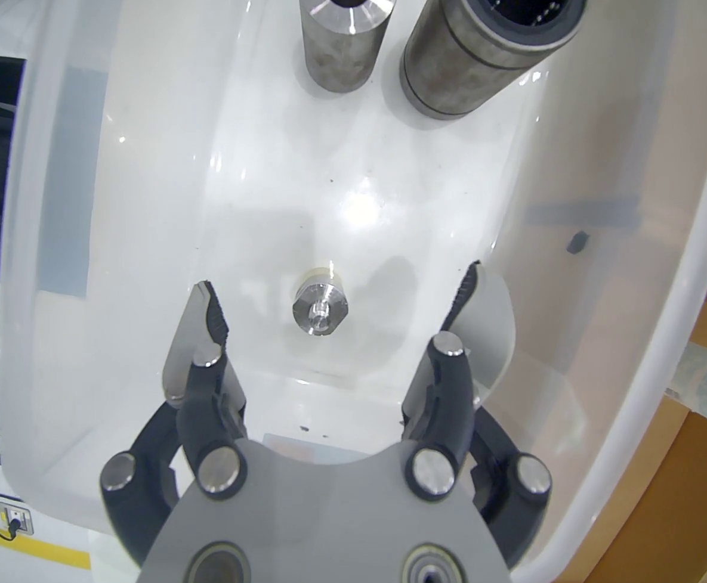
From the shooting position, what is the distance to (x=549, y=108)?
0.498 feet

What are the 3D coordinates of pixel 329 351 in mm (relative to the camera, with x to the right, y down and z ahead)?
(-17, 38, 183)

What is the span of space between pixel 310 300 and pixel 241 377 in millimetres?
92

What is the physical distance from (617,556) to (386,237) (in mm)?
361

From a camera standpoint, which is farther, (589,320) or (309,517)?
(589,320)

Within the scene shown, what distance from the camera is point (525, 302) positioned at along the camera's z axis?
0.148 m

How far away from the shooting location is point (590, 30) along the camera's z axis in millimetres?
129

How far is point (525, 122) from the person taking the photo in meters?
0.159

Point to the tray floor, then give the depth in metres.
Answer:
(265, 167), 0.153 metres

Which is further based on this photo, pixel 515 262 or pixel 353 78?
pixel 515 262

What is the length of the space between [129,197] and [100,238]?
2.2 cm

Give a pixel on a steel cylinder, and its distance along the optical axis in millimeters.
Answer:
(347,24), 97 millimeters

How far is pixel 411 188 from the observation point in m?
0.163

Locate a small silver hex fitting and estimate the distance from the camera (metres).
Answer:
(320, 310), 0.125 metres

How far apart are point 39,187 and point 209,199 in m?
0.097

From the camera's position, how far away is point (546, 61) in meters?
0.150

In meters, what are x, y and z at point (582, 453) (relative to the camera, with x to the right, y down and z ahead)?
(0.083, 0.059, 0.104)

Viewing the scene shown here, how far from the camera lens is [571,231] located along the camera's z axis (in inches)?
5.00

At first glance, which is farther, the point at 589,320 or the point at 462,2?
the point at 589,320

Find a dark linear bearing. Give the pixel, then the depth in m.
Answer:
(487,36), 0.085 m

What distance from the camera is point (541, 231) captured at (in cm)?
14.5
